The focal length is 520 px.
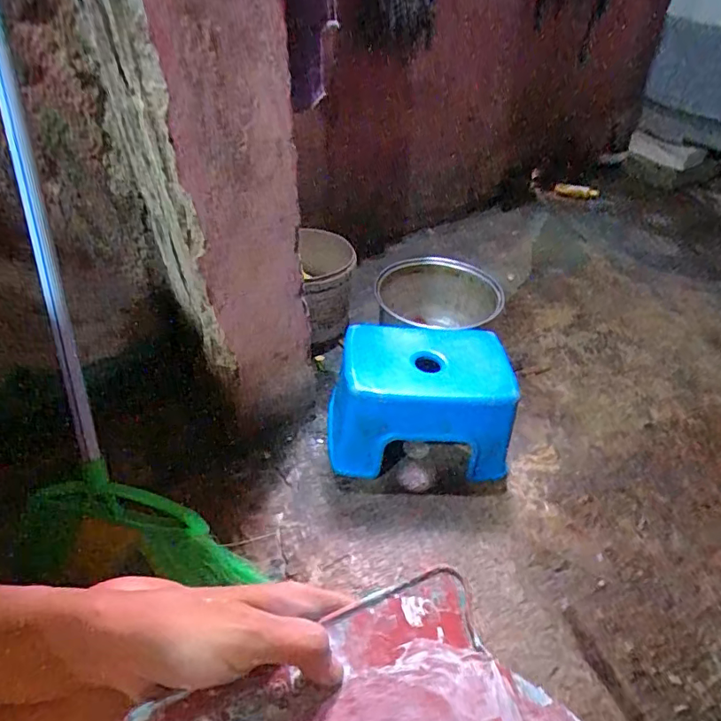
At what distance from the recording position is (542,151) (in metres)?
1.561

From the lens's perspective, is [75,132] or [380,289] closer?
[75,132]

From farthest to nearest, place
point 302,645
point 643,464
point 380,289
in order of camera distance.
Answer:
point 380,289, point 643,464, point 302,645

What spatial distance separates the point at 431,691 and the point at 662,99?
1.867m

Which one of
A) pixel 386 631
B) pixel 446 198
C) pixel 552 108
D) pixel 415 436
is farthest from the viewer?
pixel 552 108

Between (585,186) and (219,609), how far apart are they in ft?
5.793

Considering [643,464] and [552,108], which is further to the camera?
[552,108]

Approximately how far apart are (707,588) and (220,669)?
75.8 centimetres

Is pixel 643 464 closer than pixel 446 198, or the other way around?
pixel 643 464

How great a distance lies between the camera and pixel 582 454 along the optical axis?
2.931 ft

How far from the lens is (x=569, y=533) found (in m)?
0.774

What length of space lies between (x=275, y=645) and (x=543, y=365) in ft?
3.110

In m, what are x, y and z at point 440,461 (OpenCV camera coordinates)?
(0.130, 0.165, 0.844)

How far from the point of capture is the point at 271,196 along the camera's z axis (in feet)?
1.960

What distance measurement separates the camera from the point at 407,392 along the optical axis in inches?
29.58

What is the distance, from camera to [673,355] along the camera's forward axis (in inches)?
44.37

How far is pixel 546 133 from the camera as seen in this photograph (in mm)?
1471

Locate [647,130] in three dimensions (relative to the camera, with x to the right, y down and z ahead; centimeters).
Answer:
(91.9, -73.7, 166.5)

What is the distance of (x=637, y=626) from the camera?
0.675 meters

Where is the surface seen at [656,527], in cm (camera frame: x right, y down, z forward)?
(45.1, 25.4, 79.0)

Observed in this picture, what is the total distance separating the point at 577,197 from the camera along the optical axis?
5.544 ft

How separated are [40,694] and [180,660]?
91 mm

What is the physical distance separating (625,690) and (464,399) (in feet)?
1.304
